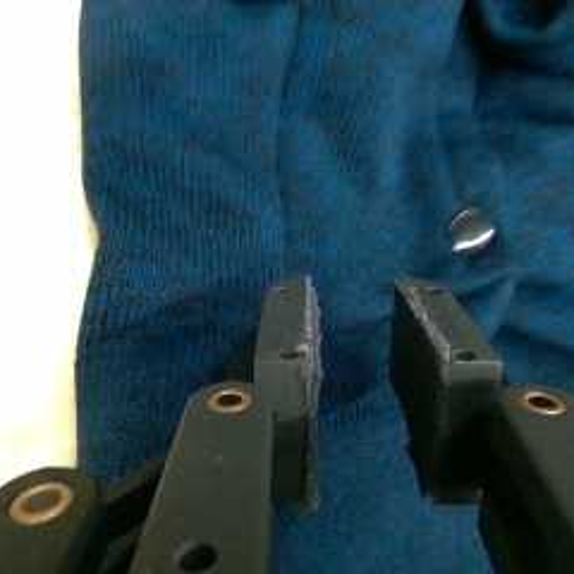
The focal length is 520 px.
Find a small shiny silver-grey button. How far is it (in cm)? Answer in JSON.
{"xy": [469, 228], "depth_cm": 15.0}
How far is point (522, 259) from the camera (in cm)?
16.4
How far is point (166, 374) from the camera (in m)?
0.094
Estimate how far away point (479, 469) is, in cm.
7.6
